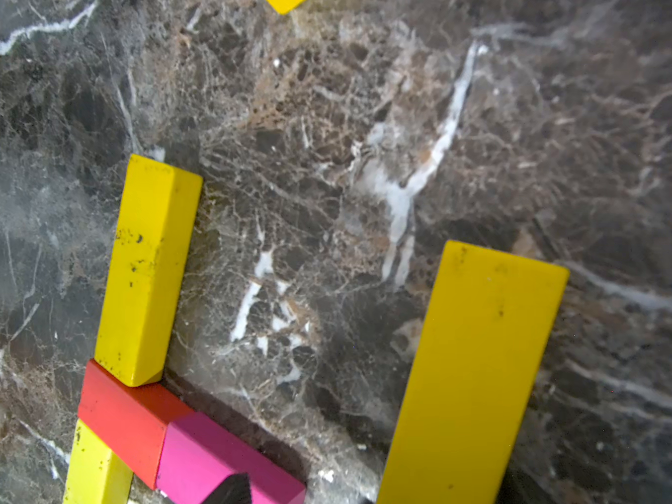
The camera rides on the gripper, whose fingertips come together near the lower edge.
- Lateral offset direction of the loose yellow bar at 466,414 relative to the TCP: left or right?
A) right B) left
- A)
